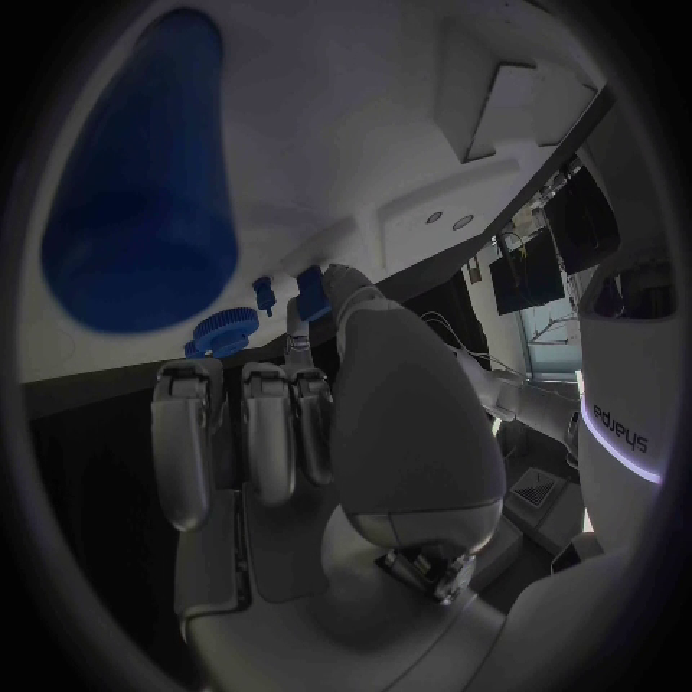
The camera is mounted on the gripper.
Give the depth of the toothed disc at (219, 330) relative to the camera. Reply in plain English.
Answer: The z-distance from the camera to the toothed disc at (219, 330) is 13.5cm.
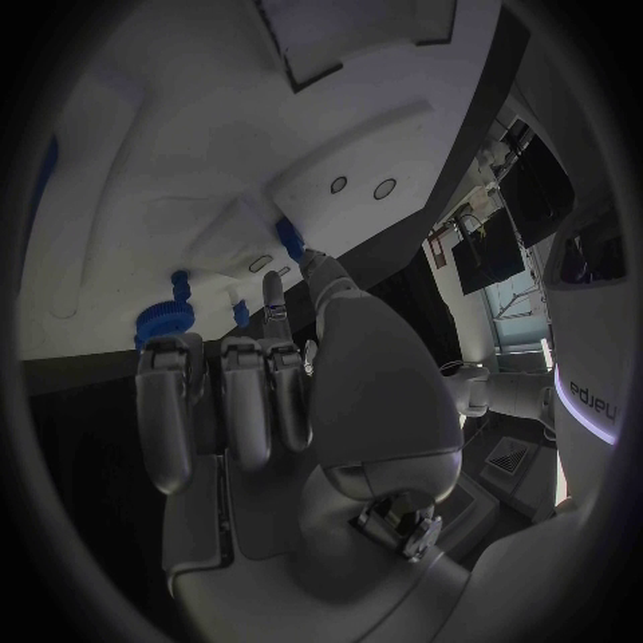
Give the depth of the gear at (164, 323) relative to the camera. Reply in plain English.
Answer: The z-distance from the camera to the gear at (164, 323) is 12.8cm.
